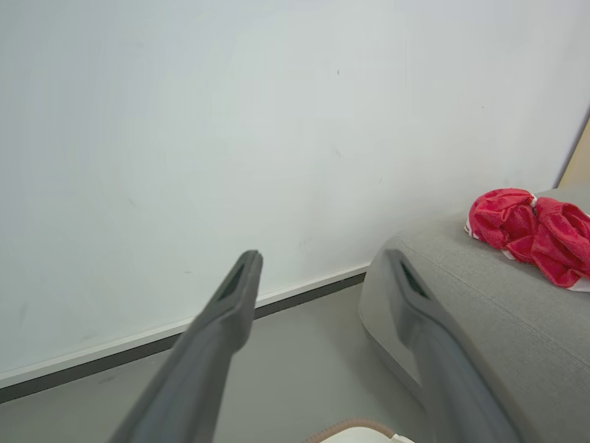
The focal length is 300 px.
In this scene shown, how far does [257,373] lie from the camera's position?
659 mm

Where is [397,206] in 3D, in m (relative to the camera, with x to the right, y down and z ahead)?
(0.312, -0.046, 0.896)

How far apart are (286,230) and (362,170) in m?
0.253

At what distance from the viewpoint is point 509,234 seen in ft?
1.612

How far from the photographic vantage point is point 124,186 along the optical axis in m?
0.526

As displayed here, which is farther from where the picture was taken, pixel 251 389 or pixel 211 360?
pixel 251 389

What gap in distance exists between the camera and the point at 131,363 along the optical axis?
0.661m

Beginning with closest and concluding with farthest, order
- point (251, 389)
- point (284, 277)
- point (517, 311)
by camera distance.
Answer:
point (517, 311)
point (251, 389)
point (284, 277)

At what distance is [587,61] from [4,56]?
1714 mm

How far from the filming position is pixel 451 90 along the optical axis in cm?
79.5

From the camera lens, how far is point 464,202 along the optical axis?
1.061 meters

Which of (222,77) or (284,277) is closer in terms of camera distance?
(222,77)

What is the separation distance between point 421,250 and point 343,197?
0.286 meters

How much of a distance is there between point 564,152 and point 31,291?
1.954 m

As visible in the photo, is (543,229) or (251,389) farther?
(251,389)

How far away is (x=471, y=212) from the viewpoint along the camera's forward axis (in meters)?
0.510

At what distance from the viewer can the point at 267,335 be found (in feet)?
2.489

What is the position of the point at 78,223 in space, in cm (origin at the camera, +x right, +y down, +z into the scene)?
(-36.0, 0.3, 51.5)

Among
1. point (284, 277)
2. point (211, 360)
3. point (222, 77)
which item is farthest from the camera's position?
point (284, 277)

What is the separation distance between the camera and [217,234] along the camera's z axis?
650 mm

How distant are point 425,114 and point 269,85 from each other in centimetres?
45.5

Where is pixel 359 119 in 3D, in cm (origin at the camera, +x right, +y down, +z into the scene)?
(15.1, -23.7, 69.8)

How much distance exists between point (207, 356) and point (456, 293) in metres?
0.493
